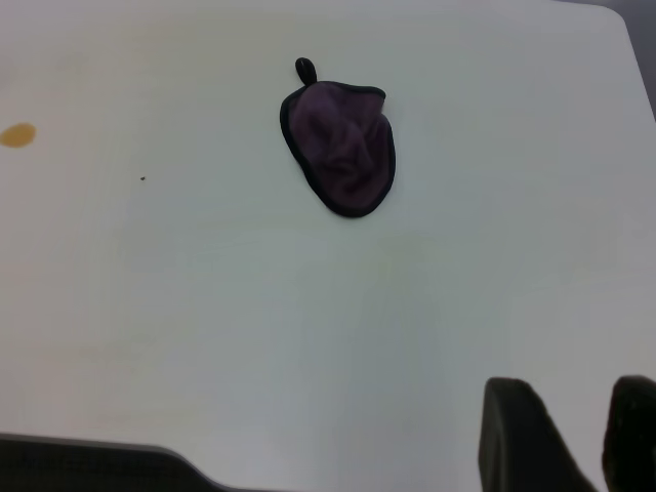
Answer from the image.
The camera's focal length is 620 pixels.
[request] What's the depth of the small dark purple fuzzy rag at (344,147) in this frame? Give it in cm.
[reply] about 58.1 centimeters
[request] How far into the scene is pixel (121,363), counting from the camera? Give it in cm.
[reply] about 49.1 centimeters
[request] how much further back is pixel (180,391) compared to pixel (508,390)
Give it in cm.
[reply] about 36.5 centimeters
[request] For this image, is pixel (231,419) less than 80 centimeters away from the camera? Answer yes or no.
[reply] yes
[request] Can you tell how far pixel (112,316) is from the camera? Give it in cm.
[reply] about 51.1 centimeters
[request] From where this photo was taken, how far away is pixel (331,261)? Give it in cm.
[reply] about 55.1 centimeters
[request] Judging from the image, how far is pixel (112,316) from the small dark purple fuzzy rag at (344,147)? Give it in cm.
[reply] about 25.4 centimeters
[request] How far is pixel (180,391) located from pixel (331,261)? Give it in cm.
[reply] about 16.8 centimeters
